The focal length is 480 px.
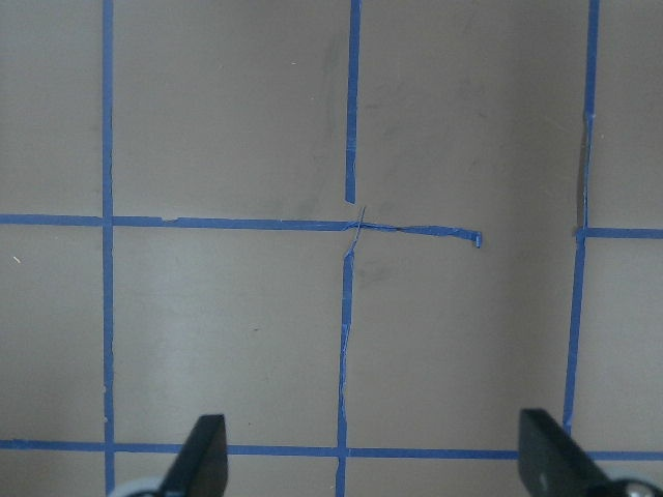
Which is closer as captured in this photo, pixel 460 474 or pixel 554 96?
pixel 554 96

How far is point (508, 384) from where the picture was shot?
50.3cm

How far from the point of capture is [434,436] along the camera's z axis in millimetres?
507

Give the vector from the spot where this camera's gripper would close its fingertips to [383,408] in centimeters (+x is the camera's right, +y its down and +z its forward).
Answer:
(4.1, 11.0, 34.4)

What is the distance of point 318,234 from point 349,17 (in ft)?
0.703

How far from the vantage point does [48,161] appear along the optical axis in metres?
0.475

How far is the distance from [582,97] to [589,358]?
0.267 meters

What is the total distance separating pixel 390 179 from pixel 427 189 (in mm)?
39

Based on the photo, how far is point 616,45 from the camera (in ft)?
1.551

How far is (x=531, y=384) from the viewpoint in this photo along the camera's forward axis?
50.4 centimetres

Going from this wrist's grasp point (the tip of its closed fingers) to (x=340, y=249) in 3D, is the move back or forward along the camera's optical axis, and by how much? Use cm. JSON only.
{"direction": "forward", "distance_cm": 32.8}

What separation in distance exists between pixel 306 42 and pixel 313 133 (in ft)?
0.285

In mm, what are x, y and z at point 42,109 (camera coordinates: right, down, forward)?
(-285, -137, 470)

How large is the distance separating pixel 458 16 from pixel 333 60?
13.0 centimetres

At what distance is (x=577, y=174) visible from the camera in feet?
1.589

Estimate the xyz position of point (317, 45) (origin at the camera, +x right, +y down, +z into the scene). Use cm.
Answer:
(-1.6, -19.9, 47.1)

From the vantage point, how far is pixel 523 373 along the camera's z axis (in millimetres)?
502

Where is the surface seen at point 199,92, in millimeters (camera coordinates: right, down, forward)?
(-132, -153, 473)

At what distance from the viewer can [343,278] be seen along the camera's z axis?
49.1 cm

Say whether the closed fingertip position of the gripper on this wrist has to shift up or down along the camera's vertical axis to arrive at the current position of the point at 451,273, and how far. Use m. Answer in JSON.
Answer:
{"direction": "up", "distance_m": 0.032}

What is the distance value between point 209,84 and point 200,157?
0.072m

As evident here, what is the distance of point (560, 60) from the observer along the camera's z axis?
0.474 m

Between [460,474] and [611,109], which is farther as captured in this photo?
[460,474]

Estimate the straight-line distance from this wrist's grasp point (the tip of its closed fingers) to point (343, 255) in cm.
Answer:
33.3
